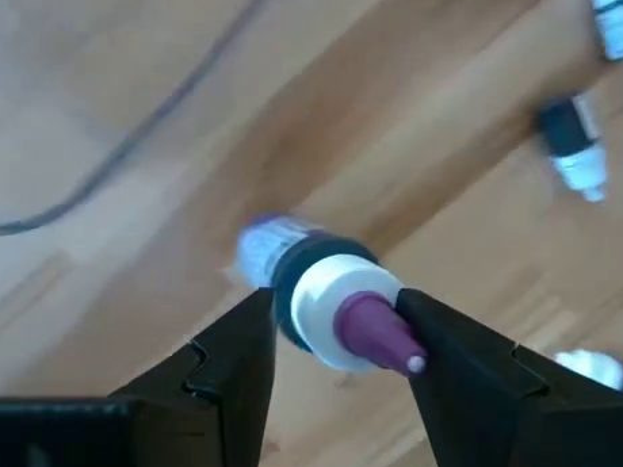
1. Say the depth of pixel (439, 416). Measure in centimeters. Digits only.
8.3
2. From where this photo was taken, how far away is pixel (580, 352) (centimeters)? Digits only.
21.0
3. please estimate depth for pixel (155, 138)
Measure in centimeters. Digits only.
18.3
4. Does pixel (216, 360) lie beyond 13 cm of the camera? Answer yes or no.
no
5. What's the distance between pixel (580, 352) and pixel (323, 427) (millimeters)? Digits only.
129
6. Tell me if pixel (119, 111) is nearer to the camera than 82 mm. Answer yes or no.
no
